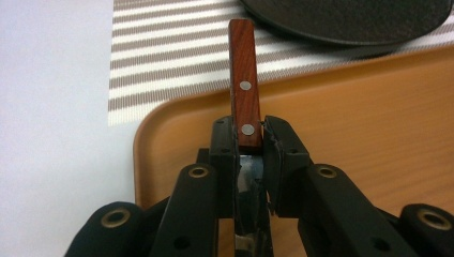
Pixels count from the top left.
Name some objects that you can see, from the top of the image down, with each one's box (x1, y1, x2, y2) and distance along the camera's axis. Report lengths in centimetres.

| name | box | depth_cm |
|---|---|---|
| striped placemat | [108, 0, 454, 125] | 20.9 |
| black pan | [241, 0, 453, 45] | 21.4 |
| brown tray | [134, 46, 454, 256] | 16.0 |

